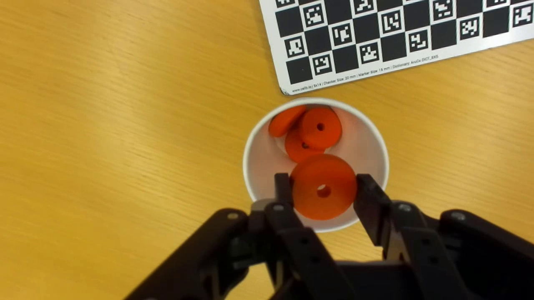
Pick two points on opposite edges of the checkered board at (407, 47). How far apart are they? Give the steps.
Real size ~ 18.3 cm
Endpoints: (270, 47), (491, 47)
Size in the image = 491 - 270 = 221 px
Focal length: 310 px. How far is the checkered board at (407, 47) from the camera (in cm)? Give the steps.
Distance from the camera = focal length * real size / size in the image = 310 * 18.3 / 221 = 25.7 cm
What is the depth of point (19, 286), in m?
0.380
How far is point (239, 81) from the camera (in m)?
0.282
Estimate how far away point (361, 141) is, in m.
0.220
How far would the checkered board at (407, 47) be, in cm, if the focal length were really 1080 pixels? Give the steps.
Distance from the camera = focal length * real size / size in the image = 1080 * 18.3 / 221 = 89.4 cm
